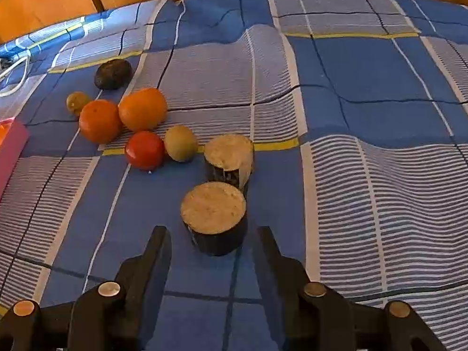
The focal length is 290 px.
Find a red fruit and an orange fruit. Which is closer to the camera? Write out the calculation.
Red fruit: pixel (145, 147), depth ≈ 20.7 cm
Orange fruit: pixel (142, 109), depth ≈ 22.9 cm
Depths: 20.7 < 22.9
Answer: red fruit
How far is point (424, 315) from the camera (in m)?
0.102
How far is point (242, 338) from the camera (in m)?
0.126
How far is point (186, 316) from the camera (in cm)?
13.9
